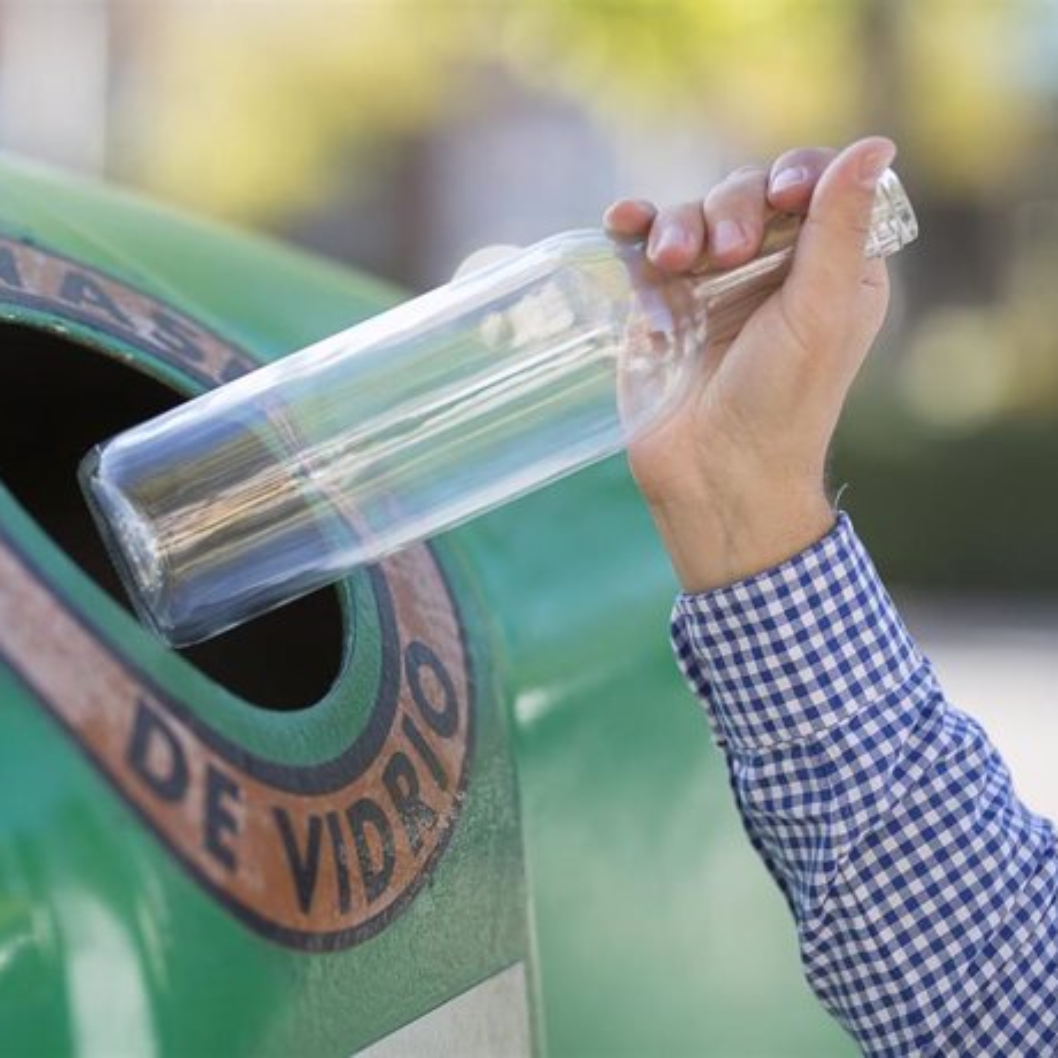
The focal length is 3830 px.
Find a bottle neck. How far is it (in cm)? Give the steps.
Location: (778, 261)
Opposite edges: (698, 311), (907, 201)
Size in the image = sqrt((907 - 698)^2 + (311 - 201)^2) = 236 px
True size ≈ 8.6 cm
Distance from the camera = focal length * true size / size in the image = 3830 * 8.6 / 236 = 139.6 cm
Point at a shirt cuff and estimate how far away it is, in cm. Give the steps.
Location: (794, 645)
Opposite edges: (695, 691), (891, 601)
Size in the image = sqrt((891 - 695)^2 + (691 - 601)^2) = 216 px
True size ≈ 7.9 cm
Distance from the camera = focal length * true size / size in the image = 3830 * 7.9 / 216 = 140.1 cm
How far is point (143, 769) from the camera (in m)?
1.196
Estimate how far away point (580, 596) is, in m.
1.556
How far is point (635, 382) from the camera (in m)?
1.431
